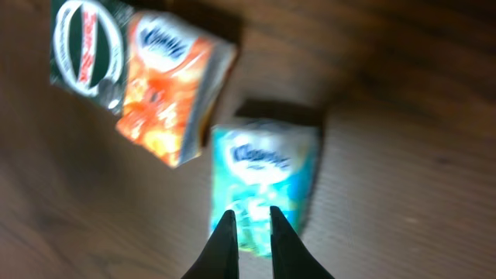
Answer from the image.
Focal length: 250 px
Q1. Project the fingertip-to-packet at pixel (x=266, y=149) vector onto the approach axis: how long is it in mm? Roughly is fine. Just the number.
A1. 34

Q2. aim check on the packet at pixel (x=266, y=149), tolerance 40 mm
True or false?
A2. True.

